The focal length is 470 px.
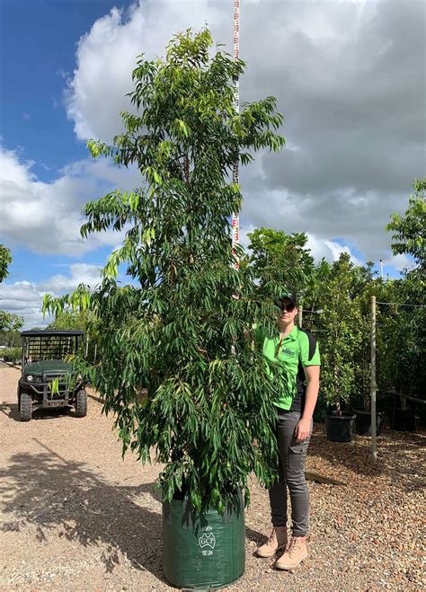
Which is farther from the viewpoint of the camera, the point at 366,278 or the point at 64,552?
the point at 366,278

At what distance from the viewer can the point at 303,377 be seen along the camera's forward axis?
308 centimetres

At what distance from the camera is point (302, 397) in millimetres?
3059

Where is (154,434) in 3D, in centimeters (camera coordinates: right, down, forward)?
(-34, 81, 275)

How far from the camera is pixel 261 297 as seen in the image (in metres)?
2.88

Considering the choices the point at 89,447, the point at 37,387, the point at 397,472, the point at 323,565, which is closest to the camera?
the point at 323,565

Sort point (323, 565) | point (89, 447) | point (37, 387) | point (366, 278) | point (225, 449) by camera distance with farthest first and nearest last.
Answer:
point (366, 278), point (37, 387), point (89, 447), point (323, 565), point (225, 449)

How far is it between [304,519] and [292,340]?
3.91 feet

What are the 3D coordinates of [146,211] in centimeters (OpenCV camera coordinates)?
(-42, -53, 293)

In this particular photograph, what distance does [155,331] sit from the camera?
2762mm

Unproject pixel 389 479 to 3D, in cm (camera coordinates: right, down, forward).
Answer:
(195, 202, 518)

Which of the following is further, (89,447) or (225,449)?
(89,447)

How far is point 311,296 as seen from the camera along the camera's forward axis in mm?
8008

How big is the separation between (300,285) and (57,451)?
5.44 m

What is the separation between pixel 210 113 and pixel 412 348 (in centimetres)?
612

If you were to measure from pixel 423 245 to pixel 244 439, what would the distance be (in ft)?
19.0

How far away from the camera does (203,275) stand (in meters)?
2.74

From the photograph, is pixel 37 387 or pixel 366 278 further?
pixel 366 278

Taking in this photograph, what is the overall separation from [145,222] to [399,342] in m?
6.21

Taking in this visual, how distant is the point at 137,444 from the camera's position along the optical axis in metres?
2.86

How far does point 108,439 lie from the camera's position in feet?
25.8

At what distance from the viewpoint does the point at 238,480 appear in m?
2.79

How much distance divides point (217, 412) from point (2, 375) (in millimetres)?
22782
